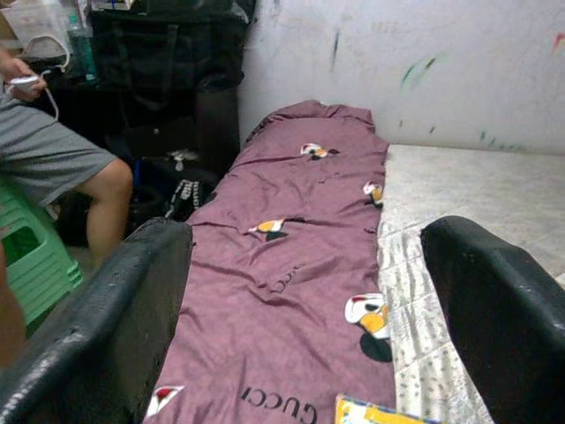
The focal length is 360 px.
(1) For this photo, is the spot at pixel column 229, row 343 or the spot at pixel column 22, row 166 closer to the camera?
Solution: the spot at pixel column 229, row 343
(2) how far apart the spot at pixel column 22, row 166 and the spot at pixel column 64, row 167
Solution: 88 millimeters
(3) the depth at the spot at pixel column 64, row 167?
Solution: 923 millimeters
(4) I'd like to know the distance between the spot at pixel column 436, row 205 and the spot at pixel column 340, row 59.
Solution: 682 millimeters
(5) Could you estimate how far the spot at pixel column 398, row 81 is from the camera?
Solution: 1315 millimeters
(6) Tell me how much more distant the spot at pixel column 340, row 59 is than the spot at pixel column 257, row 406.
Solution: 915 millimeters
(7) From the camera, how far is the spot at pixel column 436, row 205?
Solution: 950 millimeters
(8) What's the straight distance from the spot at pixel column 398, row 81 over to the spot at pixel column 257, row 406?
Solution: 1220 millimeters
